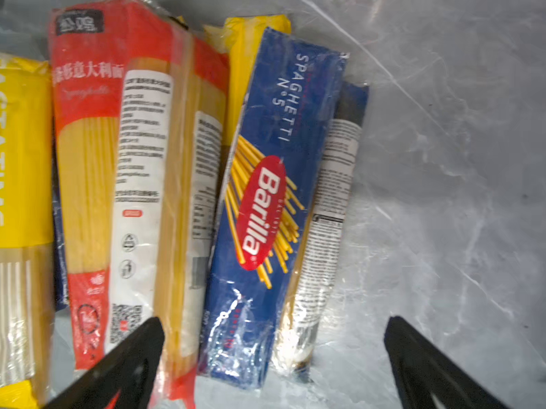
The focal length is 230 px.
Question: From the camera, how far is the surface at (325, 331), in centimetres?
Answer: About 24.0 centimetres.

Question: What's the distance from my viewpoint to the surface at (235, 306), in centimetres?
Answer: About 17.4 centimetres.

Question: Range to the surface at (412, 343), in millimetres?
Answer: About 77 millimetres.

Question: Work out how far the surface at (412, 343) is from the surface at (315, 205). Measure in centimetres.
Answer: About 13.3 centimetres.

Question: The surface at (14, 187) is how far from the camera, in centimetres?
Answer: About 18.0 centimetres.

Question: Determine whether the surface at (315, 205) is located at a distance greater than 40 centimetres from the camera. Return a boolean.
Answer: False

